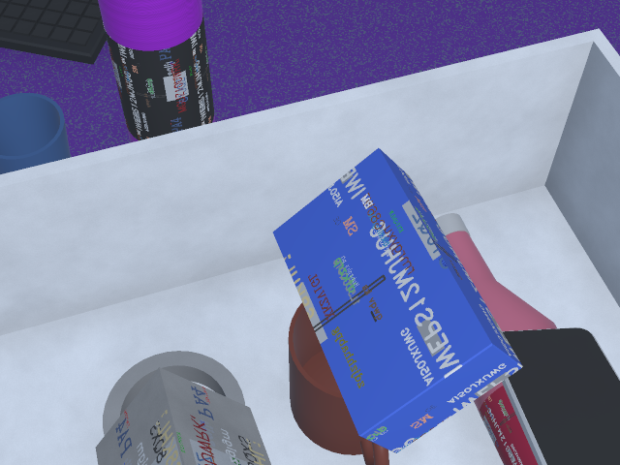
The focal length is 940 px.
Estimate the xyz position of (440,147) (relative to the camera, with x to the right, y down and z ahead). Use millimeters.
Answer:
(99, -65, 716)

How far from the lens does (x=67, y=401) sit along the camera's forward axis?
0.690m

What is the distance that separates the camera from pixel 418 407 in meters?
0.525

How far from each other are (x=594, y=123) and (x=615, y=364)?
0.183m

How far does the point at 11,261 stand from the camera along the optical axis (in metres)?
0.655

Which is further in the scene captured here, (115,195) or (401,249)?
(115,195)

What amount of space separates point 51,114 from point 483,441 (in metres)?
0.409

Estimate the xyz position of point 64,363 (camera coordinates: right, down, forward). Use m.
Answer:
(-0.185, 0.099, 0.708)

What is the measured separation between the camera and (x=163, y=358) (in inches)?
26.94

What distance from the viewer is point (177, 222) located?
0.682 meters

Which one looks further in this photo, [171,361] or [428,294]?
[171,361]

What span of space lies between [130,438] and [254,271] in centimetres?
22.2

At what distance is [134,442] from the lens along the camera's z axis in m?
0.559

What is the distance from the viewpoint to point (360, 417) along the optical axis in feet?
1.745

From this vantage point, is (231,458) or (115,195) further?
(115,195)

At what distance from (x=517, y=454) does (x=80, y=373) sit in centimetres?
32.3

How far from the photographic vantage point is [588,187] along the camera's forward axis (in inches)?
29.02

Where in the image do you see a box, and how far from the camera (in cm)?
(391,304), 55.2 cm
